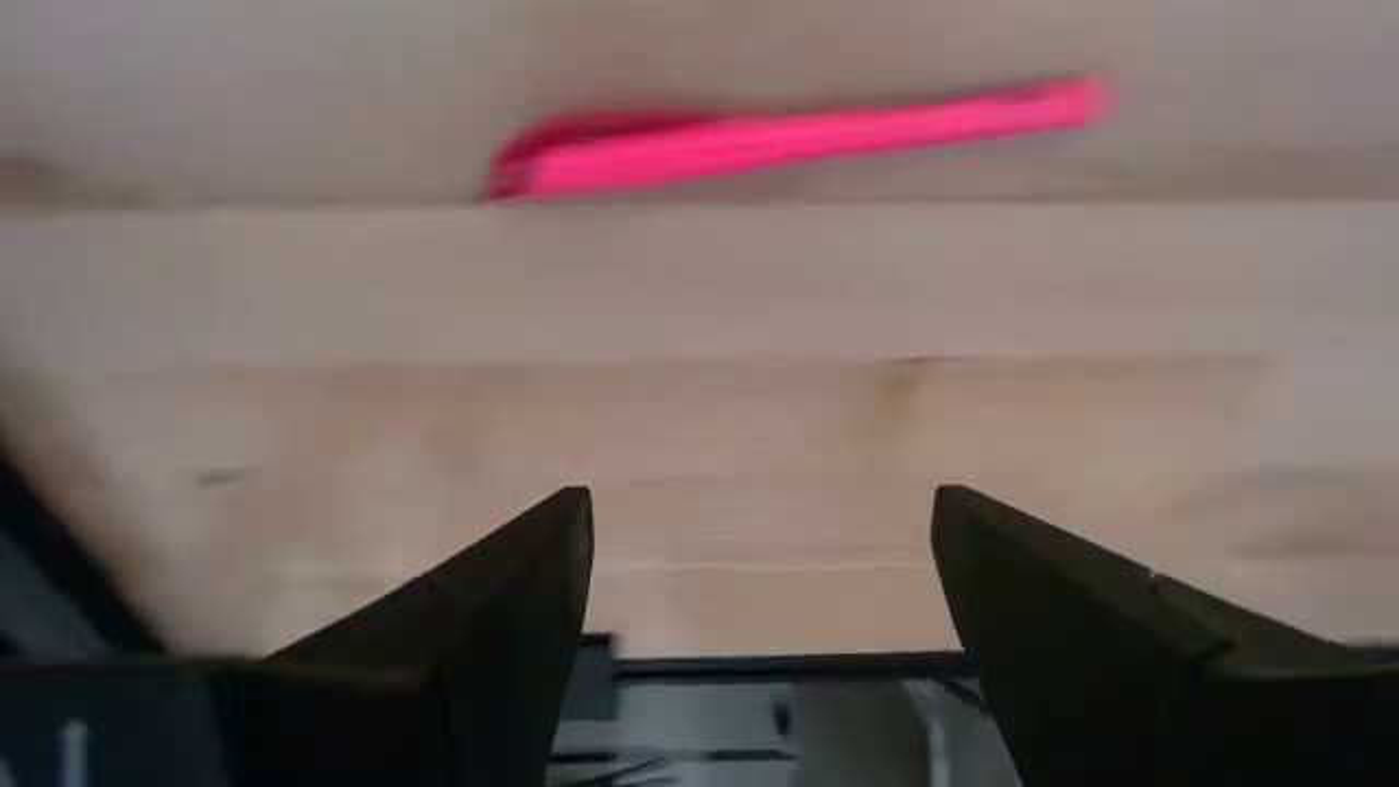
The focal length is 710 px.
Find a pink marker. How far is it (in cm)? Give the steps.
Location: (591, 154)
Edge pixels: (496, 163), (1105, 102)
Apparent span = √((1105 - 496)² + (163 - 102)²) = 612 px
Real span ≈ 14.6 cm
Distance from the camera = focal length × real span / apparent span = 710 × 14.6 / 612 = 16.9 cm
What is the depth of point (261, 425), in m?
0.223
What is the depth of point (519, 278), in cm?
19.3
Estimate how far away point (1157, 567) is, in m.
0.284
